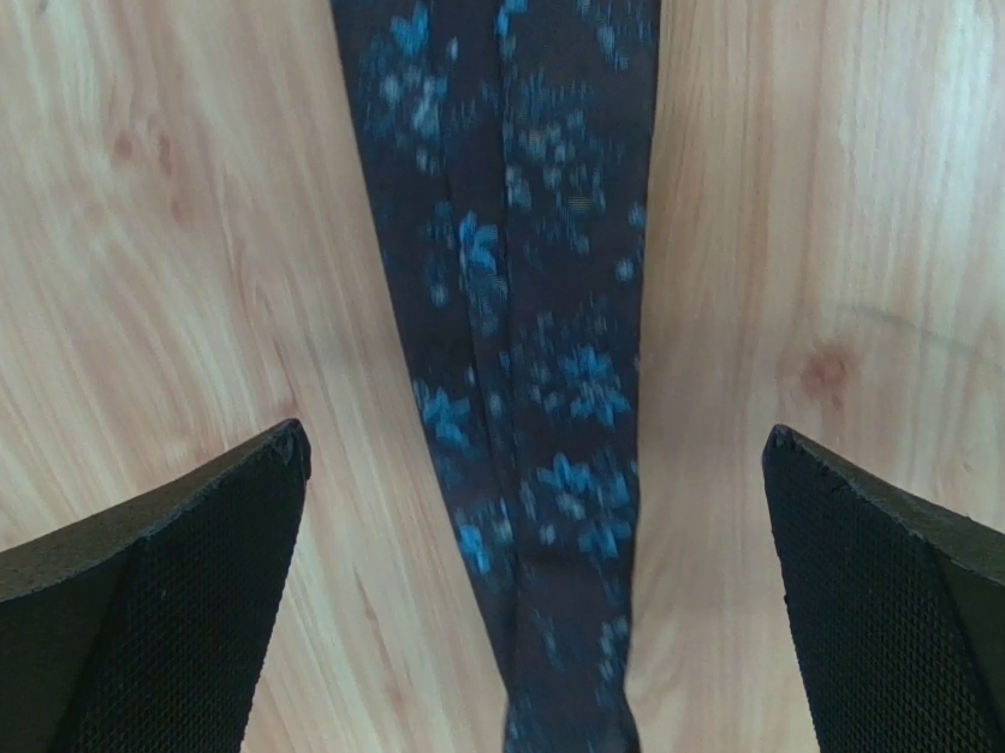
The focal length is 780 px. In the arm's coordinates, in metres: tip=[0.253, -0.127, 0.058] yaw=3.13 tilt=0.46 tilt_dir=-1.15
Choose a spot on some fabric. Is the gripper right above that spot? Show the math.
Fabric: at (494, 0)
Going straight down, the gripper lands at: (569, 359)
Offset right in the image ≈ -0.018 m
Offset up in the image ≈ 0.077 m
Image right, in the arm's axes = (cos(yaw), sin(yaw)) = (cos(3.13), sin(3.13)) = (-1.000, 0.012)
Image up, in the arm's axes = (-sin(yaw), cos(yaw)) = (-0.012, -1.000)
Move = offset right × image right + offset up × image up = -0.018 × (-1.000, 0.012) + 0.077 × (-0.012, -1.000) = (0.017, -0.077) m
New position = tip + move = (0.253, -0.127) + (0.017, -0.077) = (0.270, -0.204) m
Distance to move = √(0.017² + (-0.077)²) = 0.079 m
Lined up (within 0.02 m)? 0.079 ≥ 0.02, so no
